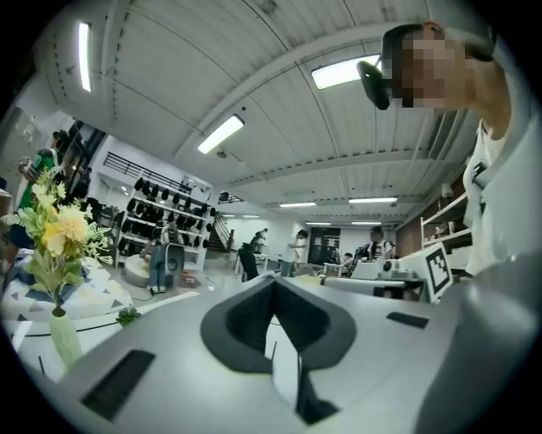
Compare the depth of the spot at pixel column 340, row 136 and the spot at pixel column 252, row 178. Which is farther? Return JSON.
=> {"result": "spot at pixel column 252, row 178"}
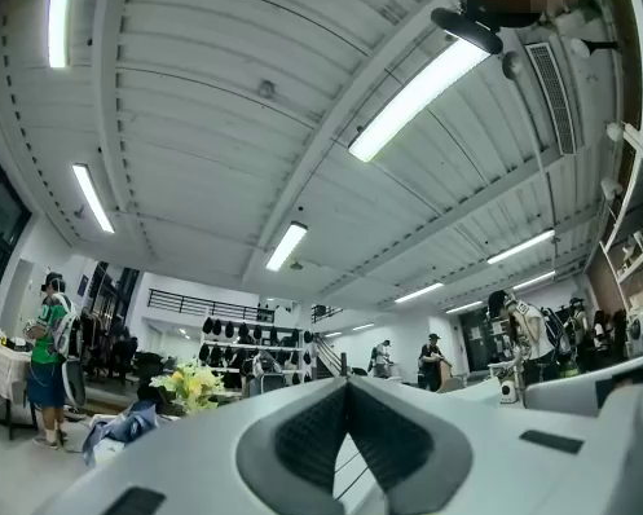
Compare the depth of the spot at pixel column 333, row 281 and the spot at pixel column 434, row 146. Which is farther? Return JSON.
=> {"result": "spot at pixel column 333, row 281"}
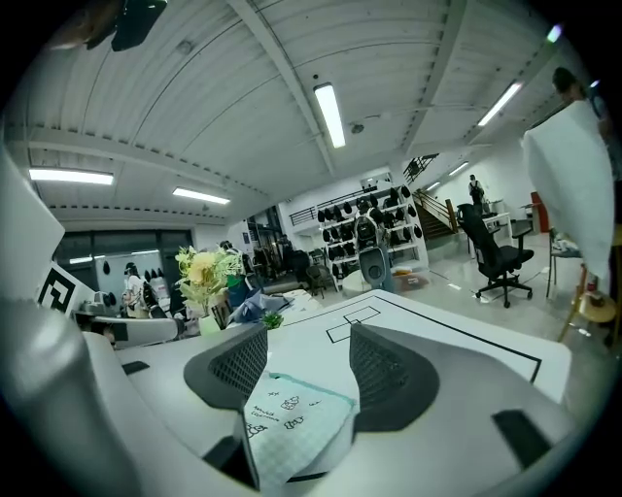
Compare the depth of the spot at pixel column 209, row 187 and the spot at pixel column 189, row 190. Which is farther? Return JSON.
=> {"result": "spot at pixel column 209, row 187"}
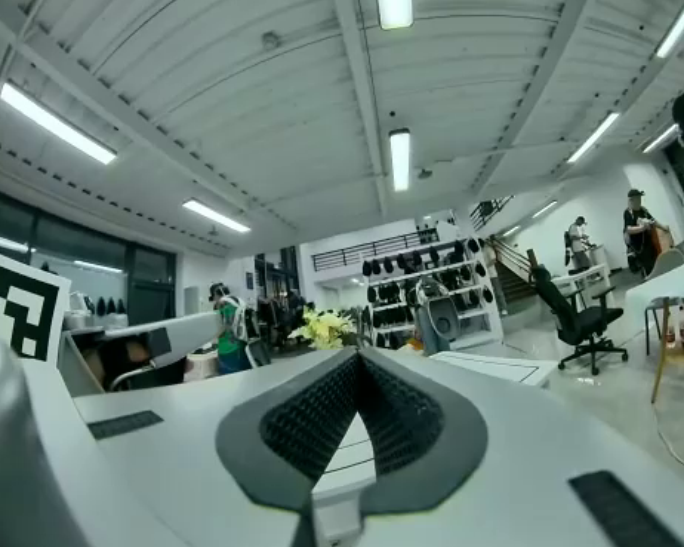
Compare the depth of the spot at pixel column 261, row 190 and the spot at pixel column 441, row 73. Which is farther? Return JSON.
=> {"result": "spot at pixel column 261, row 190"}
